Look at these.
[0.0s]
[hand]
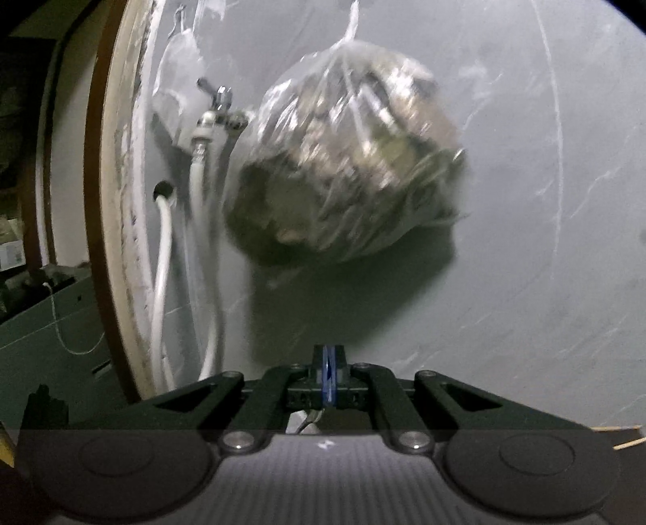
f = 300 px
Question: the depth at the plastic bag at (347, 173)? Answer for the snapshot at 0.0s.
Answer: roughly 242 mm

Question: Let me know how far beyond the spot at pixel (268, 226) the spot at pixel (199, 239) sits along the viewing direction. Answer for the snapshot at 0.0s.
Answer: roughly 126 mm

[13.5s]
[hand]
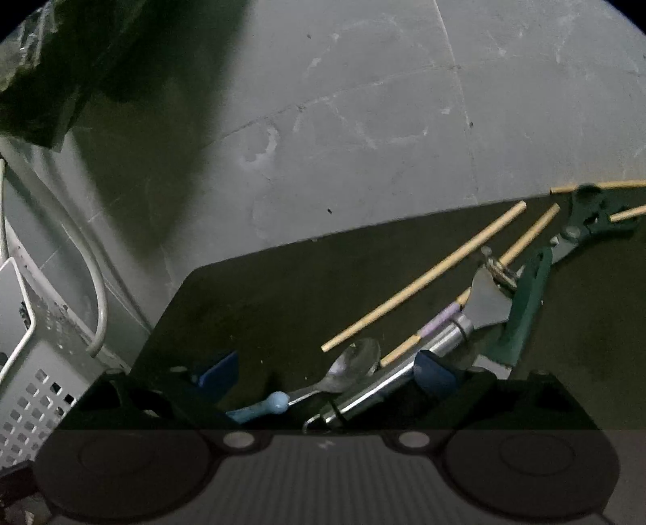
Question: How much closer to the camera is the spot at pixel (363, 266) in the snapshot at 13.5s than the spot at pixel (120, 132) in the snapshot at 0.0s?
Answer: 103 mm

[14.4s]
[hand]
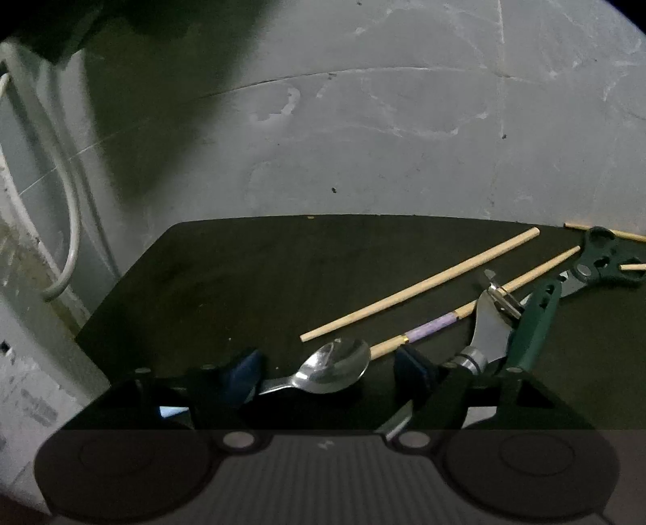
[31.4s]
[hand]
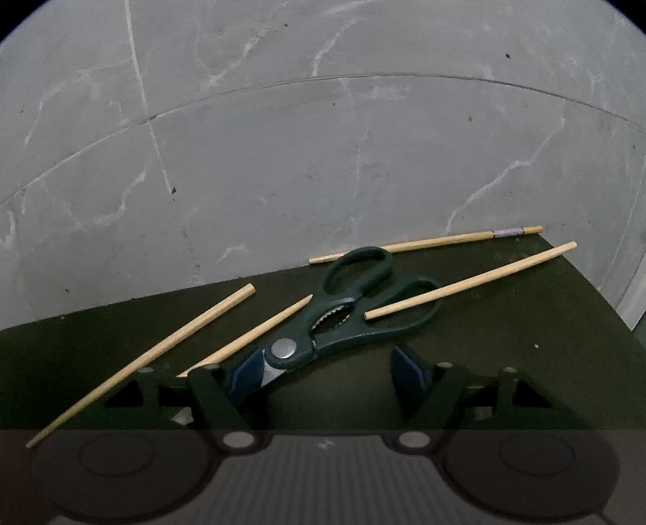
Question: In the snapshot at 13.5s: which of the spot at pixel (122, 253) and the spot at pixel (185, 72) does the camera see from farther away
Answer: the spot at pixel (122, 253)

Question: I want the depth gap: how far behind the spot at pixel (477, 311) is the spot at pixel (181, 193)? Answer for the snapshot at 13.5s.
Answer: roughly 138 mm

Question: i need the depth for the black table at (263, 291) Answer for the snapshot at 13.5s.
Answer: roughly 279 mm

